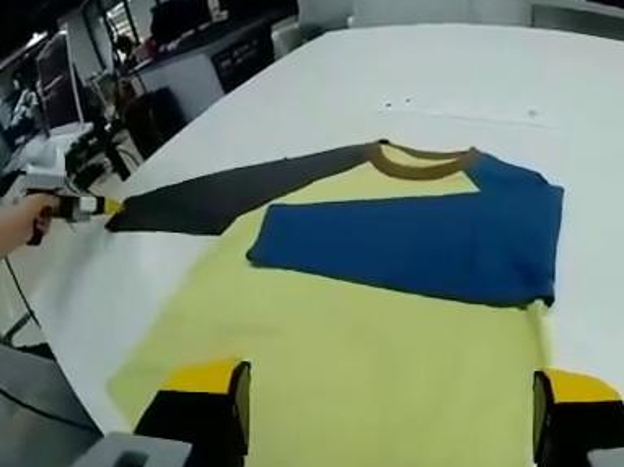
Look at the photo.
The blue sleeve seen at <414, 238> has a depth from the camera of three hundred five millimetres.
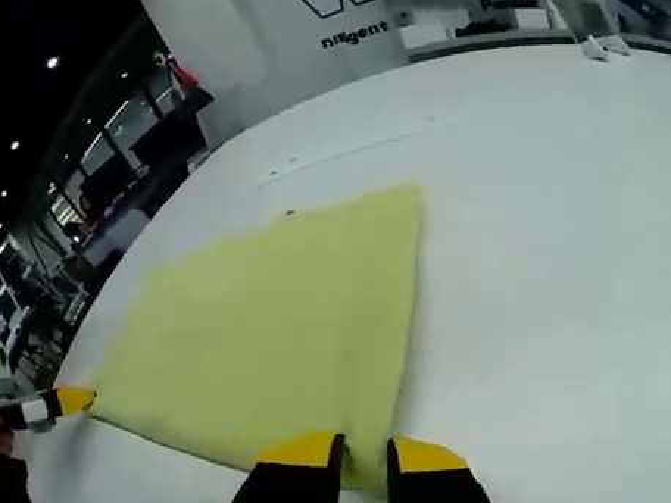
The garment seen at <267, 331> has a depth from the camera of one hundred eighty-three millimetres.
